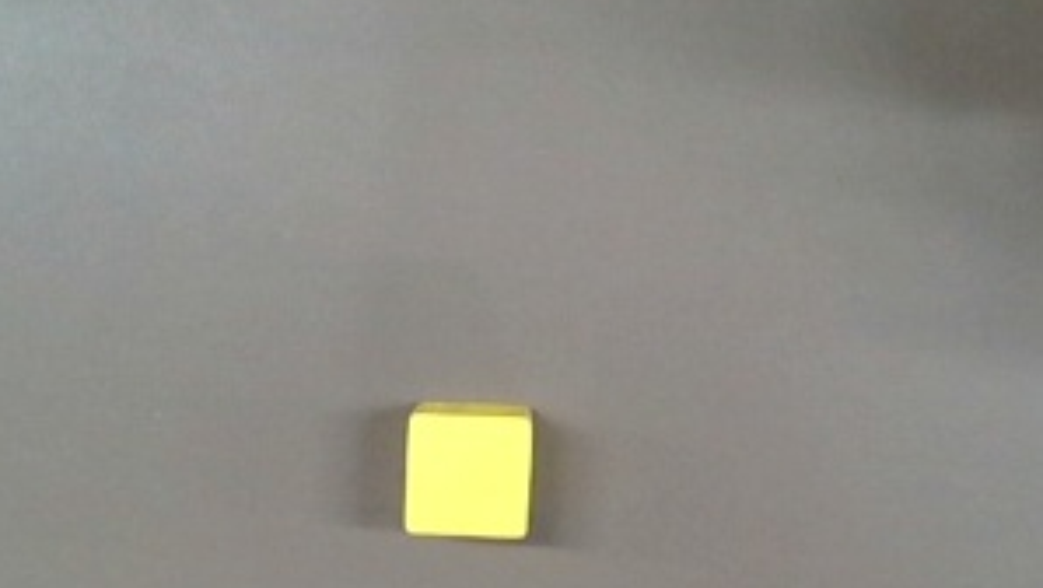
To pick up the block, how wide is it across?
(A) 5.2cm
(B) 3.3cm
A

